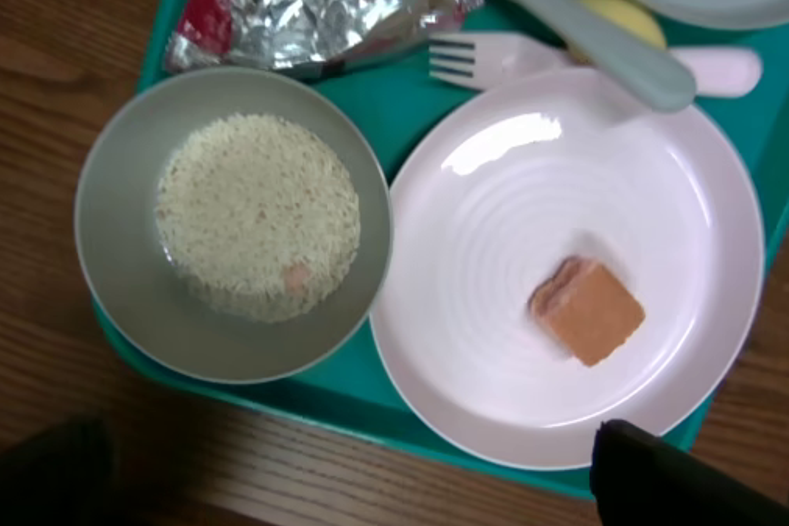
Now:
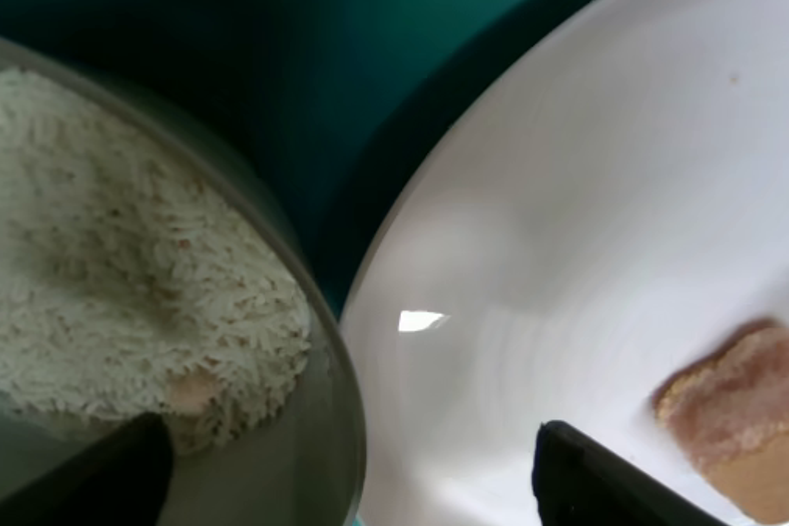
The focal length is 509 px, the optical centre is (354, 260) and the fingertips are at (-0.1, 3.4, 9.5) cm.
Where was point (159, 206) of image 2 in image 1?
[303, 172]
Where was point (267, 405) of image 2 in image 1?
[333, 284]
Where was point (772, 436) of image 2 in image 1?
[572, 295]
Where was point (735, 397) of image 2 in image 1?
[561, 289]
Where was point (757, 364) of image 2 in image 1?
[569, 274]
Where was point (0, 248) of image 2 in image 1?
[225, 190]
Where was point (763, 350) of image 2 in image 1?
[571, 267]
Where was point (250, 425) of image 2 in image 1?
[322, 300]
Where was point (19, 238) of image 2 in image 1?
[236, 185]
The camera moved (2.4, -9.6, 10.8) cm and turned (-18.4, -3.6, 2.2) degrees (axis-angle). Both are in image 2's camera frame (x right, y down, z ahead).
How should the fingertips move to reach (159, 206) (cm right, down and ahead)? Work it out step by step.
Match in image 1: (303, 172)
Lens distortion: small
Without the rotation = (303, 172) rotated by (18.4, 3.6, -2.2) degrees = (324, -10)
Disparity in y = -10 - 206 = -216 px
Pixels from centre = -10 - 260 = -270 px
Depth = (focal length * move down - pixels from centre * move ahead) / disparity = (509 * (-9.6) - (-270) * 10.8) / (-216) = (-4886.4 - (-2916)) / (-216) = -1970.4 / (-216) = 9.1 cm
Right of the camera = (x - centre x) * depth / focal length = (159 - 354) * 9.1 / 509 = -3.5 cm
Down from the camera = (y - centre y) * depth / focal length = (206 - 260) * 9.1 / 509 = -1.0 cm
From the fingertips = (right, down, depth) - fingertips = (-3.5, -1.0, 9.1) - (-0.1, 3.4, 9.5) = (-3.4, -4.4, -0.4) cm
Between the fingers? no
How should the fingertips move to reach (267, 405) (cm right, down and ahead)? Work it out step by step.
Match in image 1: (333, 284)
Lens distortion: small
Without the rotation = (333, 284) rotated by (18.4, 3.6, -2.2) degrees = (363, 117)
Disparity in y = 117 - 405 = -288 px
Pixels from centre = 117 - 260 = -143 px
Depth = (focal length * move down - pixels from centre * move ahead) / disparity = (509 * (-9.6) - (-143) * 10.8) / (-288) = (-4886.4 - (-1544.4)) / (-288) = -3342 / (-288) = 11.6 cm
Right of the camera = (x - centre x) * depth / focal length = (267 - 354) * 11.6 / 509 = -2.0 cm
Down from the camera = (y - centre y) * depth / focal length = (405 - 260) * 11.6 / 509 = 3.3 cm
From the fingertips = (right, down, depth) - fingertips = (-2.0, 3.3, 11.6) - (-0.1, 3.4, 9.5) = (-1.9, -0.1, 2.1) cm
Between the fingers? no
